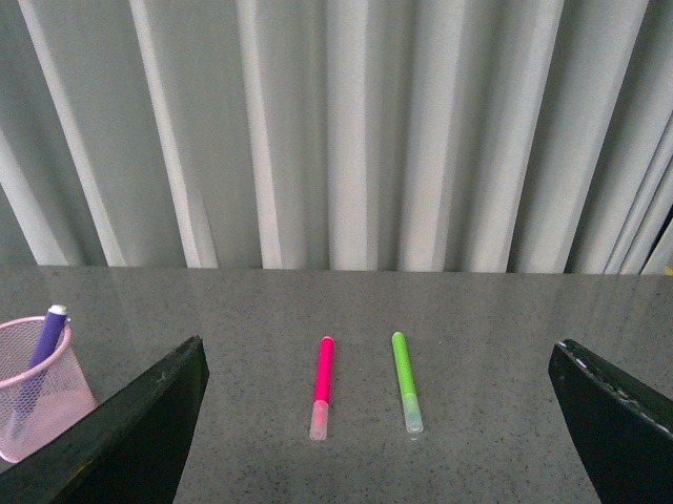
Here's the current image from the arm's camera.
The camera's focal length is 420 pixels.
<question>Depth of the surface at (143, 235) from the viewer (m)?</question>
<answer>0.670 meters</answer>
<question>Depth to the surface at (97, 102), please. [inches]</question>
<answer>21.4 inches</answer>
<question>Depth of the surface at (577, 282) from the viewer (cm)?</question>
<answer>62.1 centimeters</answer>
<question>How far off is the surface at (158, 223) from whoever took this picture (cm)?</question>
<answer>67.8 centimeters</answer>
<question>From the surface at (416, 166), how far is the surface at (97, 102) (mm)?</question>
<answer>433 millimeters</answer>
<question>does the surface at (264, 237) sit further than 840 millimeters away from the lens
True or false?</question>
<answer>false</answer>
